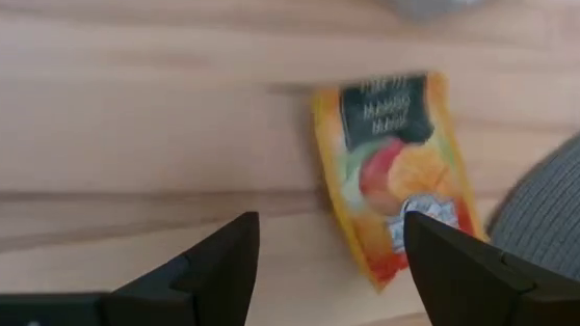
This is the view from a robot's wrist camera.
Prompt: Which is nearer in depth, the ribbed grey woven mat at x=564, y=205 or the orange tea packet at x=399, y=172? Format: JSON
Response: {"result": "orange tea packet"}

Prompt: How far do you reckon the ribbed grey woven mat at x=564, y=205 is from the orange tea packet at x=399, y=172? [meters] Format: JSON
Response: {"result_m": 0.099}

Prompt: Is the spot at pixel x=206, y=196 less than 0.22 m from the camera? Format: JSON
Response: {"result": true}

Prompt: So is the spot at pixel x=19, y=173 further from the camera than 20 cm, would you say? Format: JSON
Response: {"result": false}

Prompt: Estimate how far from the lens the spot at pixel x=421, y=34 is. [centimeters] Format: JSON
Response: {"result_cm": 15.0}

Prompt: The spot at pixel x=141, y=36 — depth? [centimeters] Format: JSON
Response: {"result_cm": 11.9}

